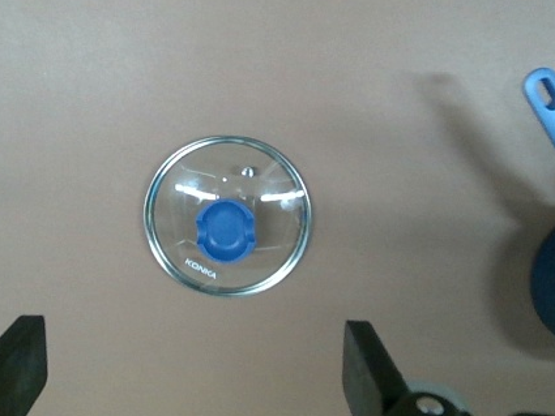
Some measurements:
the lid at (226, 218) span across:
6.9 inches.
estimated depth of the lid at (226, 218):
18.7 inches.
